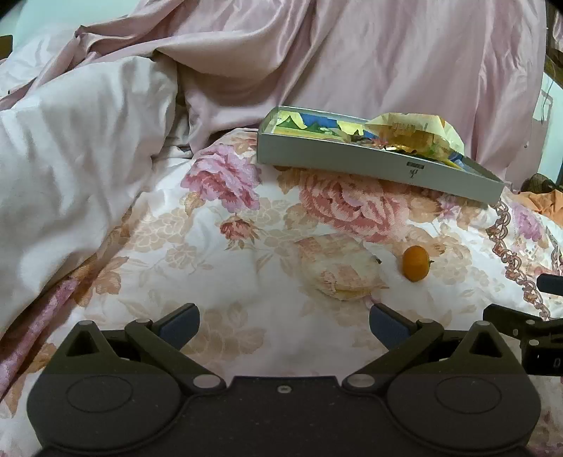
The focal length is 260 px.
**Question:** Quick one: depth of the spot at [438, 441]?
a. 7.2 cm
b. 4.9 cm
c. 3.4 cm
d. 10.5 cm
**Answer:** c

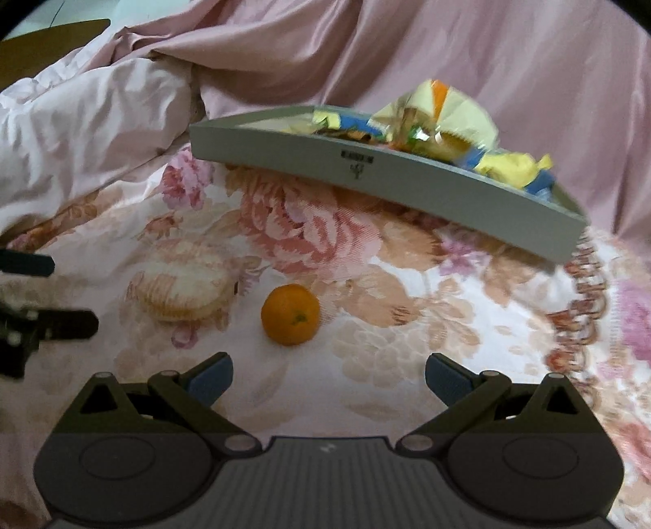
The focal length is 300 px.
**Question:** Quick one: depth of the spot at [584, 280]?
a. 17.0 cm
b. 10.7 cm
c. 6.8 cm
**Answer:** a

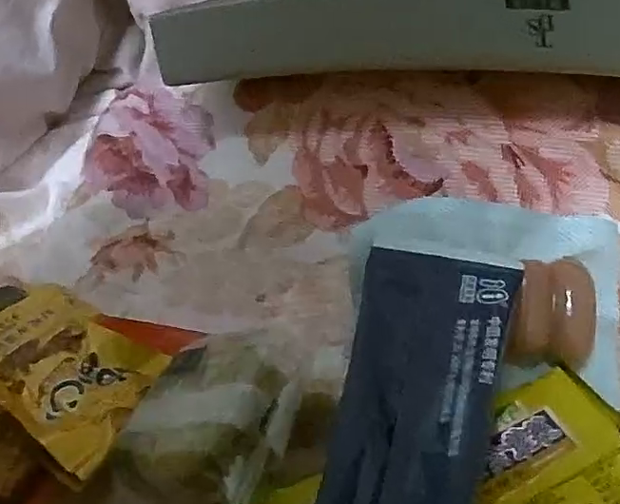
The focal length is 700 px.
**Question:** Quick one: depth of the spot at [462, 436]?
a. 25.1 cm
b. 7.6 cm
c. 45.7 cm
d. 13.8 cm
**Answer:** d

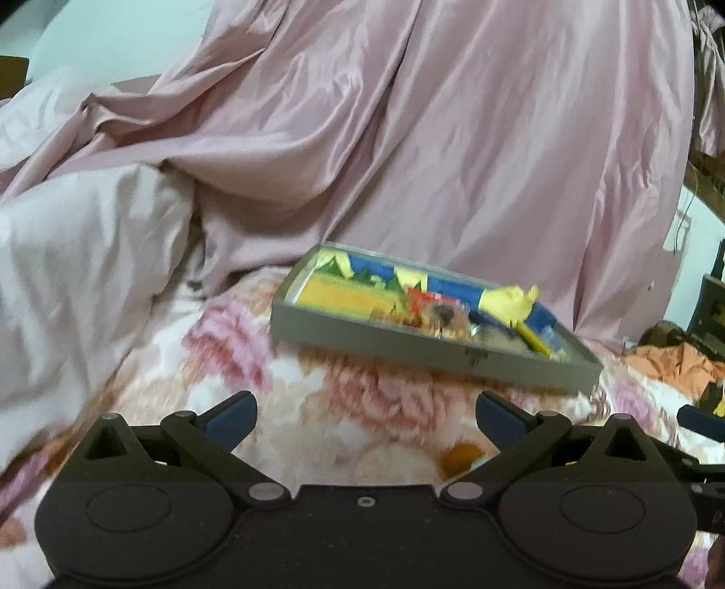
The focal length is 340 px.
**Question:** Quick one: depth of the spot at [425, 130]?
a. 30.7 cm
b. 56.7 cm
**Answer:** b

